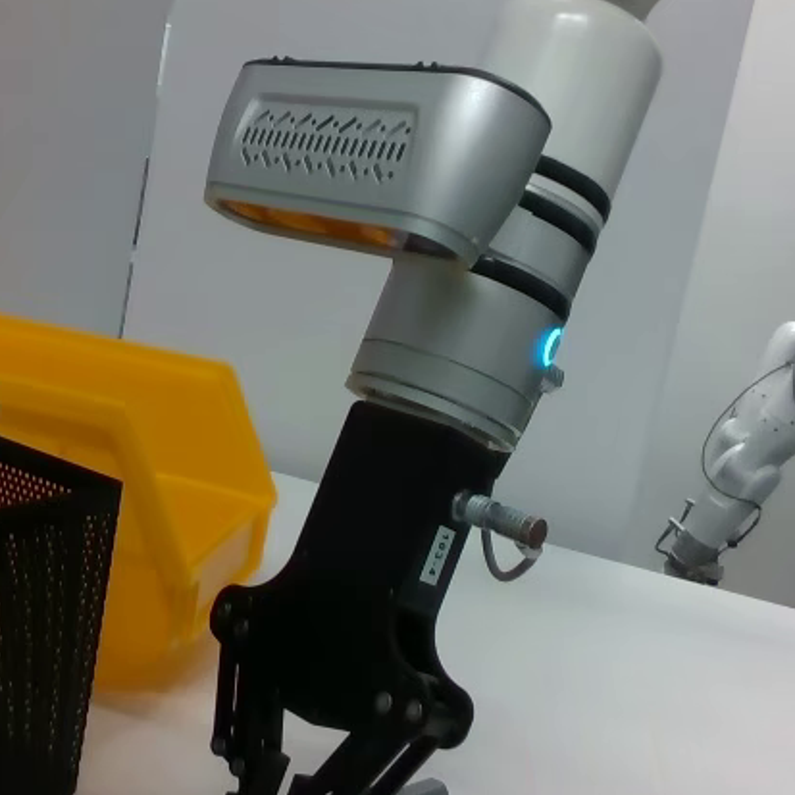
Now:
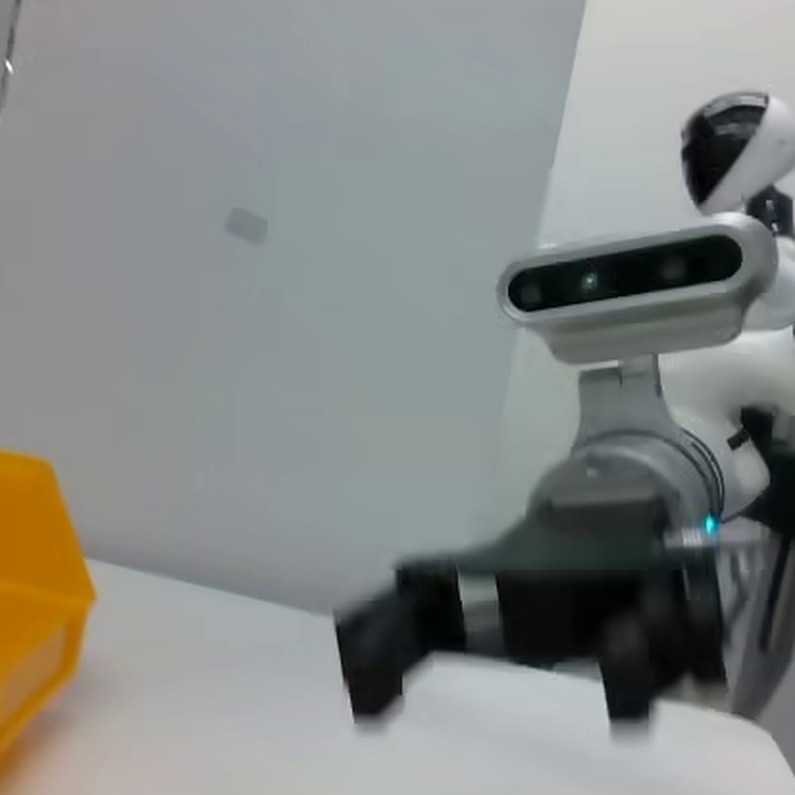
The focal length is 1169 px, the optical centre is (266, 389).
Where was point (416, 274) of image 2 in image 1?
hidden
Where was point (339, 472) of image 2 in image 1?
hidden
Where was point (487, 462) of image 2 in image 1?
[661, 374]
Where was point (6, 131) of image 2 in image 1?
[174, 44]
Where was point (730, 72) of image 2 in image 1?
out of view
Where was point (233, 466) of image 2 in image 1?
hidden
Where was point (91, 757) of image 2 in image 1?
hidden
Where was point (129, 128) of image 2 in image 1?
[296, 37]
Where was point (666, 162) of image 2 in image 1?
out of view
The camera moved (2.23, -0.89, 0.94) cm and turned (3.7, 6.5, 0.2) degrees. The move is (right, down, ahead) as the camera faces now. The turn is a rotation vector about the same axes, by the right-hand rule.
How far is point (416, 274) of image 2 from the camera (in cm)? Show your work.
Same point in image 1: hidden, so can't triangulate
Estimated depth ≈ 81.3 cm
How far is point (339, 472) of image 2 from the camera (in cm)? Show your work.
Same point in image 1: hidden, so can't triangulate
Estimated depth ≈ 82.8 cm
